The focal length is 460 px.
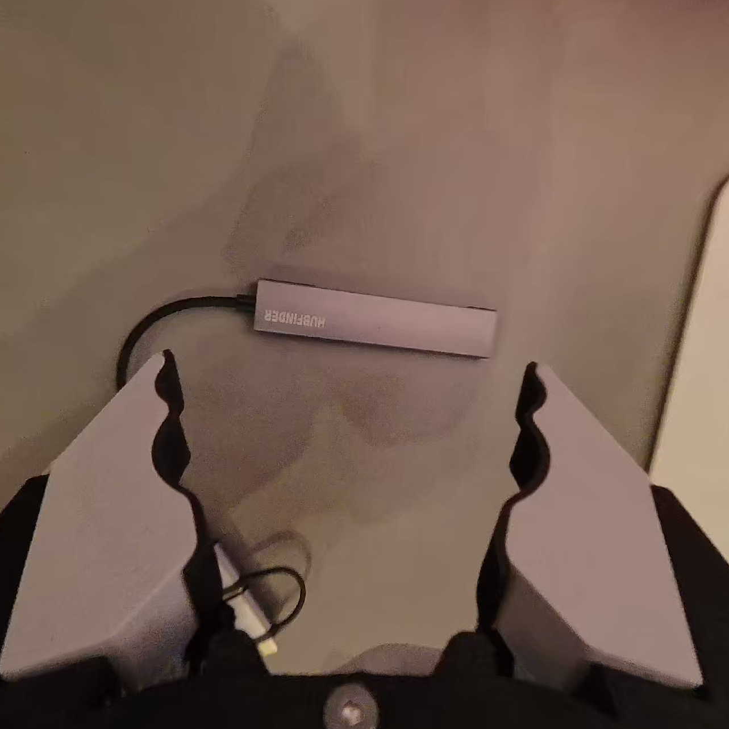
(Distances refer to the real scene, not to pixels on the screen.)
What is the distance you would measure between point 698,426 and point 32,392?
303 mm

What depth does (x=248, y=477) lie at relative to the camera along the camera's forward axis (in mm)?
195

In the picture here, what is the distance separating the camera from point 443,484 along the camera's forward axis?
211 millimetres

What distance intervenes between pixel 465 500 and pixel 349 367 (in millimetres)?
84

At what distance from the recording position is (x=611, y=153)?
22.4 cm

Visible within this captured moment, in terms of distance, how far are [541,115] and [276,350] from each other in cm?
15.8

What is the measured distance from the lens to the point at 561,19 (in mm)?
219

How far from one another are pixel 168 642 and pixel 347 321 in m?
0.150

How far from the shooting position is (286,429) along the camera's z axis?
0.198m

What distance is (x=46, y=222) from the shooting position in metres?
0.181

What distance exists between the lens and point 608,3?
0.223 metres

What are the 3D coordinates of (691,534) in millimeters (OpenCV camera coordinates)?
(54, 29, 75)

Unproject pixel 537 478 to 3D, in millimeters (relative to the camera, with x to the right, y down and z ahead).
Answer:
(33, 23, 87)

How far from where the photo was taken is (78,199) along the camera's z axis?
183 millimetres

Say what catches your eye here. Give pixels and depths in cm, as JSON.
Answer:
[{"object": "grey hub", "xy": [371, 327], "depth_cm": 20.2}, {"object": "grey table", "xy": [41, 91], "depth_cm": 18.1}]
